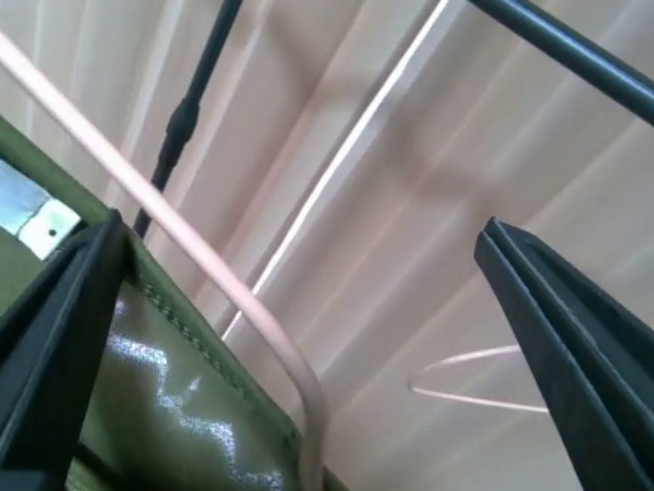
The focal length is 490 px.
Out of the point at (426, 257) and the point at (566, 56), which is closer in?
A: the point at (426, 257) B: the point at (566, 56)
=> B
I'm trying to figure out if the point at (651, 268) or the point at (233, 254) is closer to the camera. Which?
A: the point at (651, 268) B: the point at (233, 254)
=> A
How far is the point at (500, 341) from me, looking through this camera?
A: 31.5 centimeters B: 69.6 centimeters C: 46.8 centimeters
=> B
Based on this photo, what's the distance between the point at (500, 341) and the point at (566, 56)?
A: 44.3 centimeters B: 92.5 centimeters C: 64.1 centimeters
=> A
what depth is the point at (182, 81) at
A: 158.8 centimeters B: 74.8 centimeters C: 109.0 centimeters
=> B
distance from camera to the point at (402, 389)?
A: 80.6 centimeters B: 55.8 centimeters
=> A
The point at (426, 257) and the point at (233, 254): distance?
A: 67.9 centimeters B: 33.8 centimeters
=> B
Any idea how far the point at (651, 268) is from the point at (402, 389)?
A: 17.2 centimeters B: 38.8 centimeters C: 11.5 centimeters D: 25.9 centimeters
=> B
